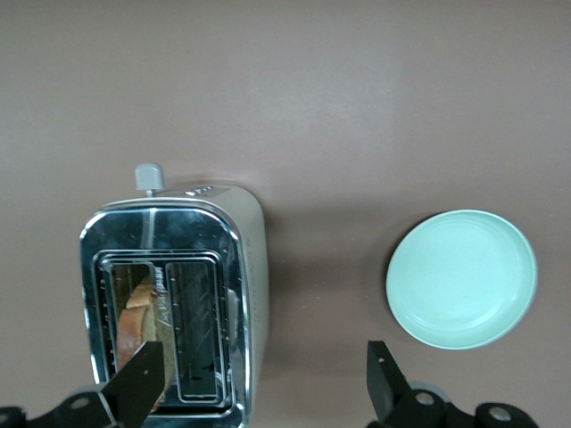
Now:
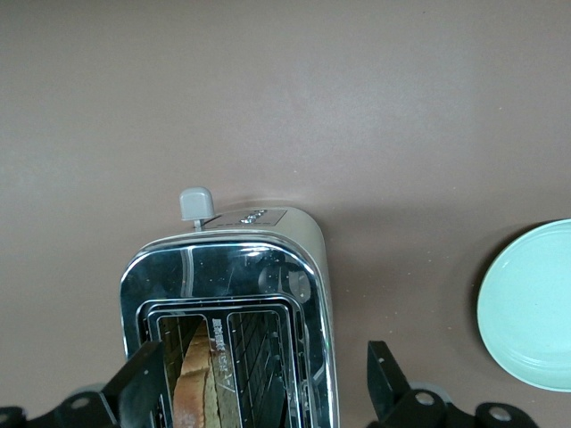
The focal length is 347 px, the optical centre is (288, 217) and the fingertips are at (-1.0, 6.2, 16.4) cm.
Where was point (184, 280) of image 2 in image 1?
[133, 235]
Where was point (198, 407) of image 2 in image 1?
[137, 330]
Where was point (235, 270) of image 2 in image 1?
[174, 229]
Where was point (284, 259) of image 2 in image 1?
[212, 223]
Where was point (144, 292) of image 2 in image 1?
[99, 243]
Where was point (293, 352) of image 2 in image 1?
[217, 297]
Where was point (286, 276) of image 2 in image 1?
[213, 236]
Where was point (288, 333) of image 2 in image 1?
[214, 282]
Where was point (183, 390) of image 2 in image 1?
[126, 317]
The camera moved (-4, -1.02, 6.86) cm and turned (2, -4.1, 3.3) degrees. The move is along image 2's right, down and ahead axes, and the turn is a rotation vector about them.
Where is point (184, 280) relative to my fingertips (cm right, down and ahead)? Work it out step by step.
In image 1: (133, 235)
Lens distortion: small
With the camera's turn undone = (133, 235) rotated by (-2, 4.1, -3.3) degrees = (163, 254)
Shift in y = 254 - 280 = -26 px
Pixels from centre = 254 - 217 = 37 px
Depth = (focal length · move down - pixels from centre · move ahead) / shift = (347 · (-1.02) - 37 · 6.86) / (-26) = (-353.94 - 253.82) / (-26) = -607.76 / (-26) = 23.4 cm
Right of the camera = (x - centre x) · depth / focal length = (184 - 288) · 23.4 / 347 = -7.0 cm
Down from the camera = (y - centre y) · depth / focal length = (280 - 217) · 23.4 / 347 = 4.2 cm
From the fingertips = (right, down, depth) - fingertips = (-7.0, 4.2, 23.4) - (-1.0, 6.2, 16.4) = (-6.0, -2.0, 7.0) cm
Is that point where the fingertips would close? no
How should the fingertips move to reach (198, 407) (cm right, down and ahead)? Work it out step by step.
In image 1: (137, 330)
Lens distortion: small
With the camera's turn undone = (137, 330) rotated by (-2, 4.1, -3.3) degrees = (171, 348)
Shift in y = 348 - 407 = -59 px
Pixels from centre = 348 - 217 = 131 px
Depth = (focal length · move down - pixels from centre · move ahead) / shift = (347 · (-1.02) - 131 · 6.86) / (-59) = (-353.94 - 898.66) / (-59) = -1252.6 / (-59) = 21.2 cm
Right of the camera = (x - centre x) · depth / focal length = (198 - 288) · 21.2 / 347 = -5.5 cm
Down from the camera = (y - centre y) · depth / focal length = (407 - 217) · 21.2 / 347 = 11.6 cm
From the fingertips = (right, down, depth) - fingertips = (-5.5, 11.6, 21.2) - (-1.0, 6.2, 16.4) = (-4.5, 5.4, 4.8) cm
Is that point where the fingertips would close? no
